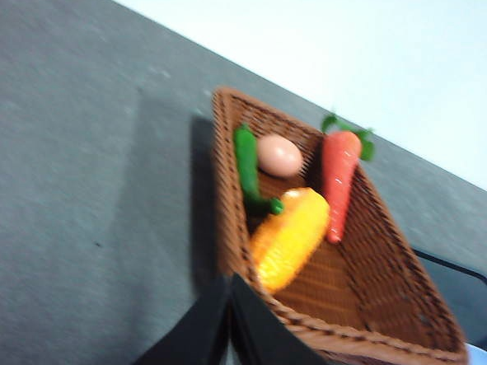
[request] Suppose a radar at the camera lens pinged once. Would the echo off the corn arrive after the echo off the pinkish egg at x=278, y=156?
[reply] no
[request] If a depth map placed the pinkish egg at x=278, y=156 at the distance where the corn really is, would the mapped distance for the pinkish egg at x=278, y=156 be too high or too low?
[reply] too low
